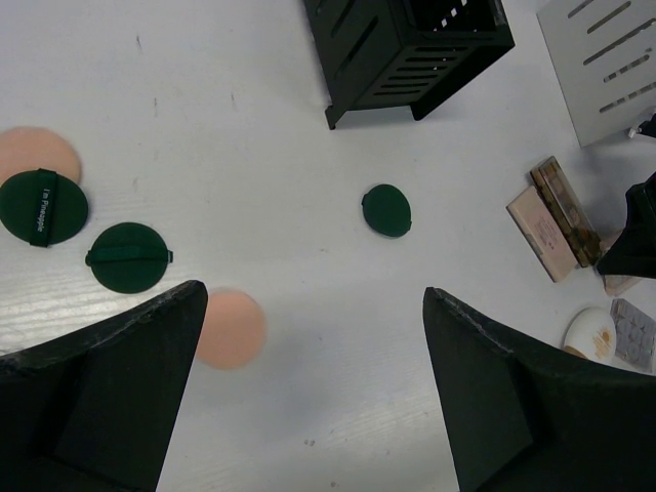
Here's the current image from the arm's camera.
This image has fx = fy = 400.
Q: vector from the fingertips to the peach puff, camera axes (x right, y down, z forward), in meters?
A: -0.072, 0.045, 0.166
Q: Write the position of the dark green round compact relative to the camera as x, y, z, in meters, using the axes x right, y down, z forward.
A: 0.056, -0.037, 0.384
